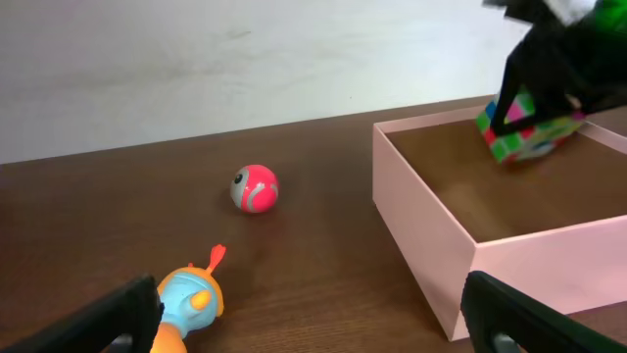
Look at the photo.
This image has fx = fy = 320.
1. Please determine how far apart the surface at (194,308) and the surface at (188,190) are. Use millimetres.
252 millimetres
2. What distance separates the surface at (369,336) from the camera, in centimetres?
25.3 centimetres
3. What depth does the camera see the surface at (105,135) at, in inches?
23.5 inches
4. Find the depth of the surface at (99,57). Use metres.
0.527 metres
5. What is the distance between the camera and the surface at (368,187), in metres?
0.422 metres
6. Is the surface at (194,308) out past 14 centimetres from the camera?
yes
